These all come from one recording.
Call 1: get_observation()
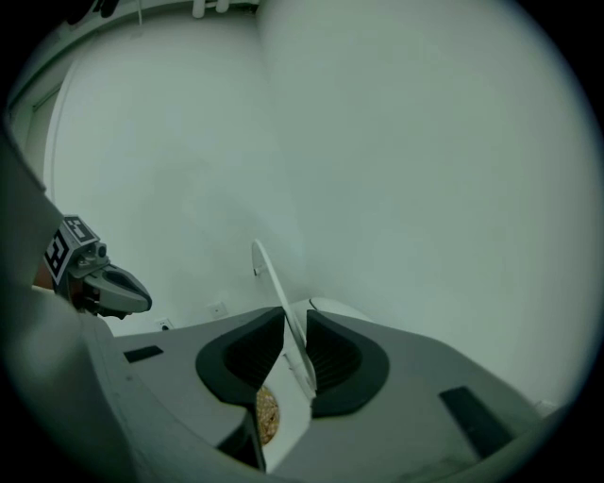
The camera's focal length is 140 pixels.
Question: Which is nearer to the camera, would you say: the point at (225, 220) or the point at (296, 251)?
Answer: point at (225, 220)

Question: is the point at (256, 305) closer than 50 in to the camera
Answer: Yes

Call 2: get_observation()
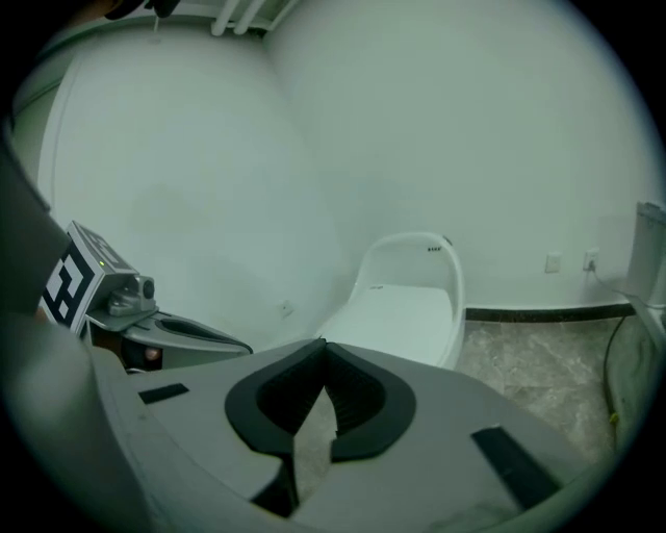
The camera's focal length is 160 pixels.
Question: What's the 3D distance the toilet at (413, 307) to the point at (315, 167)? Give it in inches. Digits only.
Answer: 39.0

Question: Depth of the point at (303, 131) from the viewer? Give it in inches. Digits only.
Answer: 33.3

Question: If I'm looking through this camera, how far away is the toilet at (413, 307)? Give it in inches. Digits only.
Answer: 16.0

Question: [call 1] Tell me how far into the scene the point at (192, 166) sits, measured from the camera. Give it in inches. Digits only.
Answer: 20.0

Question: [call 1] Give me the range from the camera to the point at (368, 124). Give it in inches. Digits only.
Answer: 10.5

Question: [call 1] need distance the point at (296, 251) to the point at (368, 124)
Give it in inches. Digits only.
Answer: 26.7

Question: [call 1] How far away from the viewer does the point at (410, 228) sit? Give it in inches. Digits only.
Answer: 10.6

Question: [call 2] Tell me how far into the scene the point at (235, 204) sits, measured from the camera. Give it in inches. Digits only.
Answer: 24.2

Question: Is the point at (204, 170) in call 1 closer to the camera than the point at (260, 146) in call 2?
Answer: Yes

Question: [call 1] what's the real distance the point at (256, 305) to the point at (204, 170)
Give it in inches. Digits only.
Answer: 29.3

